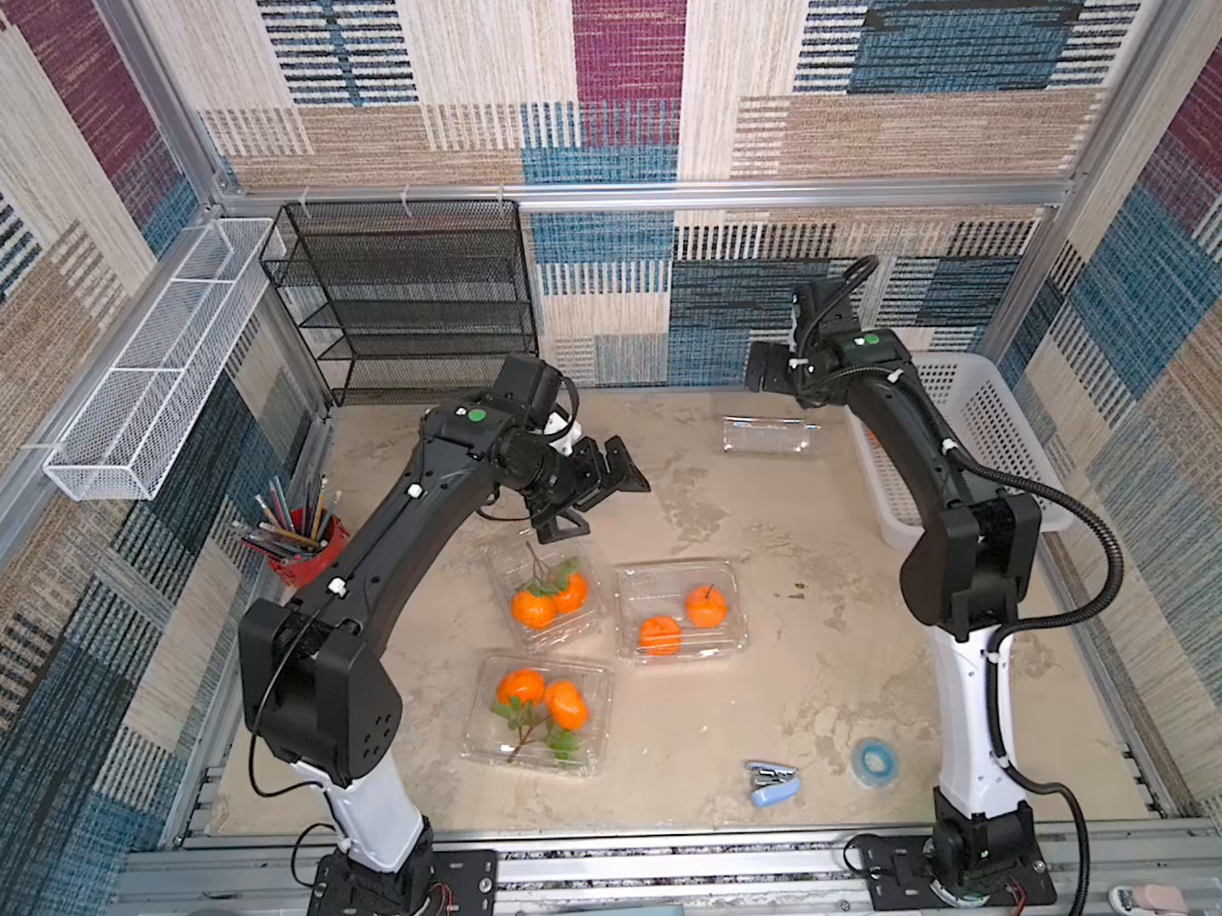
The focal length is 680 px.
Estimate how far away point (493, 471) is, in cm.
58.7
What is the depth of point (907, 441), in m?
0.65
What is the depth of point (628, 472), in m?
0.72
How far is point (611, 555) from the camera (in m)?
1.03
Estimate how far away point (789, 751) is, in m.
0.84
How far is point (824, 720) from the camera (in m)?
0.86
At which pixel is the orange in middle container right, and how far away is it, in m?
(706, 606), 0.913 m
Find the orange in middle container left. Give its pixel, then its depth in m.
(660, 635), 0.888 m
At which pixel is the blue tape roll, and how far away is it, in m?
(875, 764), 0.830 m
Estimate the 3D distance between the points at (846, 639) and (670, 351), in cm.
56.3
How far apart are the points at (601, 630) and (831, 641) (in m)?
0.32
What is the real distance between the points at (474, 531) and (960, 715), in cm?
69.4
